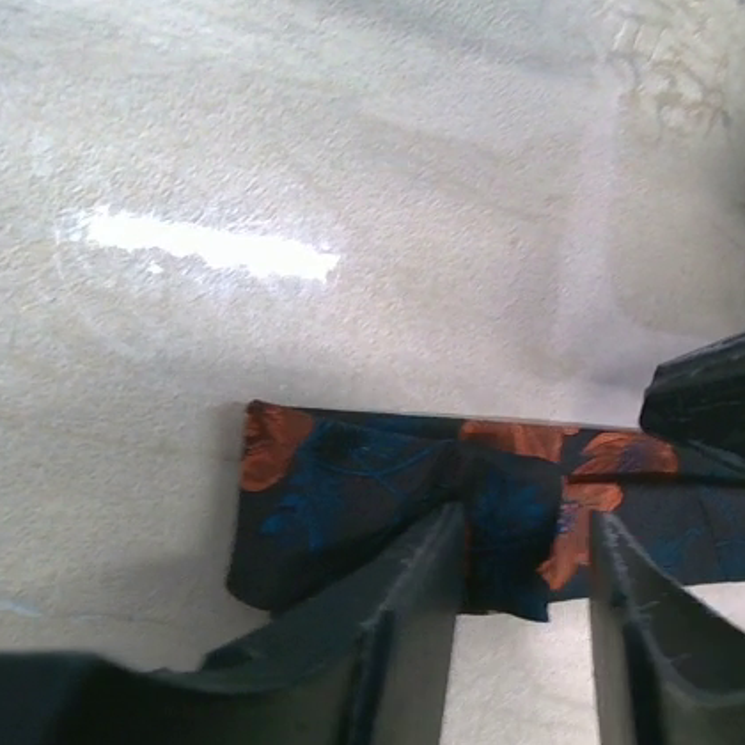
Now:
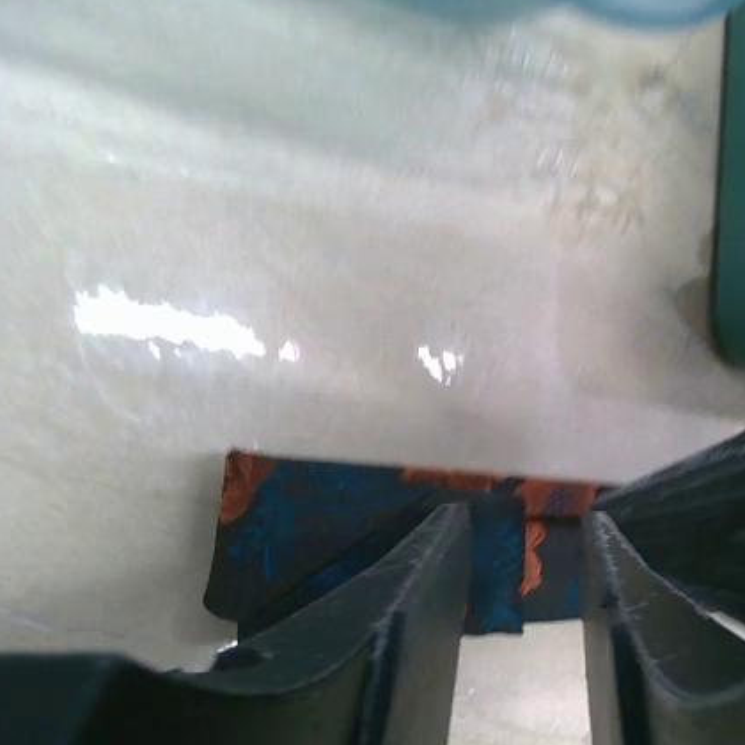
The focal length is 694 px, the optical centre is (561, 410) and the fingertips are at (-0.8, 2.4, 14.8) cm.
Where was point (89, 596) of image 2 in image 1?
[85, 573]
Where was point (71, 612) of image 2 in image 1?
[64, 593]
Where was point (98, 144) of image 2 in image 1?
out of view
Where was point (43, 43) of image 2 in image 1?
out of view
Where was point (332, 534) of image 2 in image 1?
[381, 502]
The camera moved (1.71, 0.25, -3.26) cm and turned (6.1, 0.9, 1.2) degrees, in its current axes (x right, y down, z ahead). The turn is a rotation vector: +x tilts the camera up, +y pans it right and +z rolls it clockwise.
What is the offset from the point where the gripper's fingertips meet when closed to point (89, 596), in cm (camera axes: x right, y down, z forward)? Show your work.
Same point in image 1: (85, 573)
Lens distortion: small
Corrected for the turn = (85, 573) rotated by (-6.1, -0.9, -1.2) degrees = (57, 666)
Parallax in y = 666 − 596 = 70 px
Pixels from centre = 666 − 410 = 256 px
Depth = (focal length × move down − pixels from centre × move ahead) ÷ parallax = (694 × 0.25 − 256 × (-3.26)) ÷ 70 = (173.5 − (-834.56)) ÷ 70 = 1008.06 ÷ 70 = 14.4 cm
Right of the camera = (x − centre x) × depth ÷ focal length = (89 − 561) × 14.4 ÷ 694 = -9.8 cm
Down from the camera = (y − centre y) × depth ÷ focal length = (596 − 410) × 14.4 ÷ 694 = 3.9 cm
From the fingertips = (right, down, depth) − fingertips = (-9.8, 3.9, 14.4) − (-0.8, 2.4, 14.8) = (-9.0, 1.5, -0.4) cm
Is that point where the fingertips would close? no
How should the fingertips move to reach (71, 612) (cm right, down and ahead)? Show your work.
Same point in image 1: (64, 593)
Lens distortion: small
Corrected for the turn = (64, 593) rotated by (-6.1, -0.9, -1.2) degrees = (34, 689)
Parallax in y = 689 − 612 = 77 px
Pixels from centre = 689 − 410 = 279 px
Depth = (focal length × move down − pixels from centre × move ahead) ÷ parallax = (694 × 0.25 − 279 × (-3.26)) ÷ 77 = (173.5 − (-909.54)) ÷ 77 = 1083.04 ÷ 77 = 14.1 cm
Right of the camera = (x − centre x) × depth ÷ focal length = (71 − 561) × 14.1 ÷ 694 = -10.0 cm
Down from the camera = (y − centre y) × depth ÷ focal length = (612 − 410) × 14.1 ÷ 694 = 4.1 cm
From the fingertips = (right, down, depth) − fingertips = (-10.0, 4.1, 14.1) − (-0.8, 2.4, 14.8) = (-9.2, 1.7, -0.7) cm
Is that point where the fingertips would close? no
